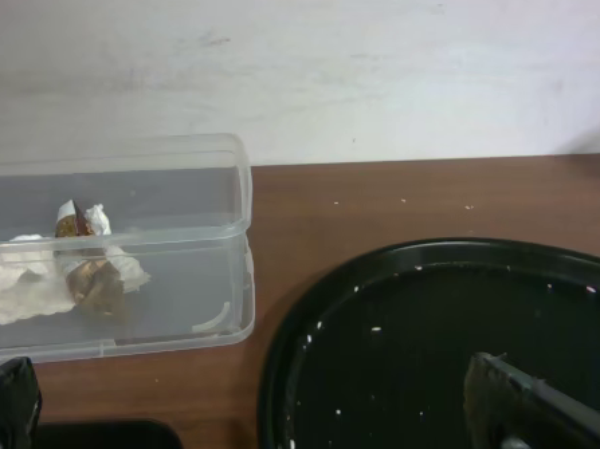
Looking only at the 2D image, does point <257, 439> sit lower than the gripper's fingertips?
yes
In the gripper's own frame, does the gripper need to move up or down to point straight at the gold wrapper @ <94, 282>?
down
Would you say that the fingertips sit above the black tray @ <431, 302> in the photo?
no
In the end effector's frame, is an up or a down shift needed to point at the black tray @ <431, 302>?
down
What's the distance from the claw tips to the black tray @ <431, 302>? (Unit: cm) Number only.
30.4
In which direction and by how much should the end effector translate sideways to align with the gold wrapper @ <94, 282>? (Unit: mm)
left 120
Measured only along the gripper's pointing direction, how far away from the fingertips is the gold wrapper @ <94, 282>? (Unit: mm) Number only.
202
